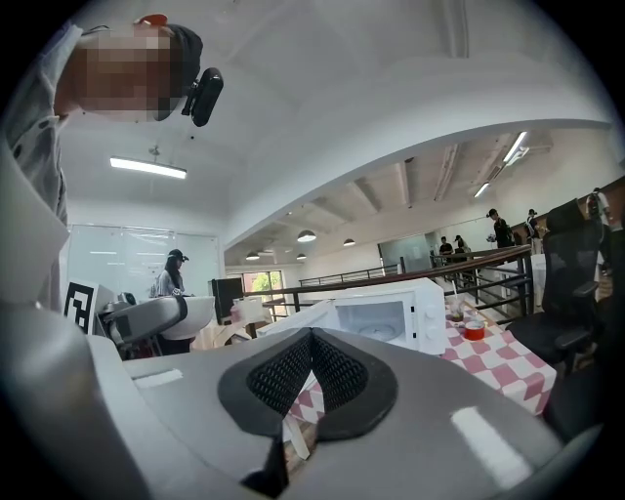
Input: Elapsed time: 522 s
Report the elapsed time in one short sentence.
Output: The elapsed time is 522 s.
Input: Tell me if the microwave at x=392, y=316 is beyond 1.4 m from the camera. Yes or no?
Output: No.
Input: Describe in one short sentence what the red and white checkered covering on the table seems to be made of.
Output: It seems to be made of fabric or a thin plastic sheet.
Input: What is the distance between the camera and the surface at x=277, y=204?
Output: 2.36 m.
Input: Would you say the surface at x=384, y=245 sits under 15 m away from the camera? Yes or no?
Output: Yes.
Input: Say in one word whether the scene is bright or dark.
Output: Bright
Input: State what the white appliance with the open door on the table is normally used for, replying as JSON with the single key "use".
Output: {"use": "heating food"}
